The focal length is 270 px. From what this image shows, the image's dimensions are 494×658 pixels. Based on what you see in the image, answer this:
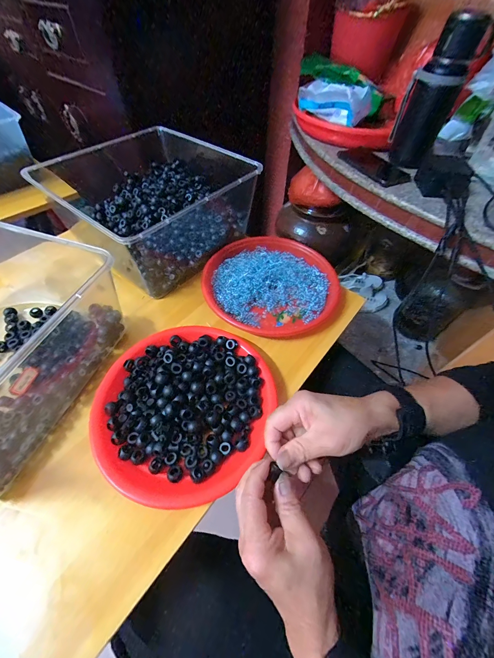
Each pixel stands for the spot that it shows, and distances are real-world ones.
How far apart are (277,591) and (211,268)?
0.447 meters

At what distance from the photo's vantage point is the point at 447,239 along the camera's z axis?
49.8 centimetres

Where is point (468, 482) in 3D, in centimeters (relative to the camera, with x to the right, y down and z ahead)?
(15.7, 10.8, 18.9)

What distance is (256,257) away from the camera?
0.529 meters

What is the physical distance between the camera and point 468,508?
0.595ft

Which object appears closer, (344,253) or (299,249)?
(299,249)

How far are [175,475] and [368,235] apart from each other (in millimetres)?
1038

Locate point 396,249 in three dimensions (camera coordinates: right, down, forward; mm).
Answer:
(598, -316, 1070)

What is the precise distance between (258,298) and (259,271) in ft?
0.185

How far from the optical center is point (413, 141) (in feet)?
2.380

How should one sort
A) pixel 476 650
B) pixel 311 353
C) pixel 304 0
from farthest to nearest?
pixel 304 0, pixel 311 353, pixel 476 650

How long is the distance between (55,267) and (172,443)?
42.0 centimetres

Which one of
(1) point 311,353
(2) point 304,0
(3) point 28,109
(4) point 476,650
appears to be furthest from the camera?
(3) point 28,109

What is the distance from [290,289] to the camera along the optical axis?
0.491 meters

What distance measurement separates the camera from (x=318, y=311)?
0.466 meters

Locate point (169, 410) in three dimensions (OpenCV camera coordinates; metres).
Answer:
(-0.096, 0.101, 0.332)

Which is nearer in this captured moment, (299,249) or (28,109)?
(299,249)

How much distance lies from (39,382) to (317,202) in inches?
36.30

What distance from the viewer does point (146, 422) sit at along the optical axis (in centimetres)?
33.3

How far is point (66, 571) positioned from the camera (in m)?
0.277

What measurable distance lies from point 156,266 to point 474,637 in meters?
0.537

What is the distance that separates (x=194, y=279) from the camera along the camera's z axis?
0.503 metres

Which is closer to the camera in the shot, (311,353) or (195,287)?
(311,353)
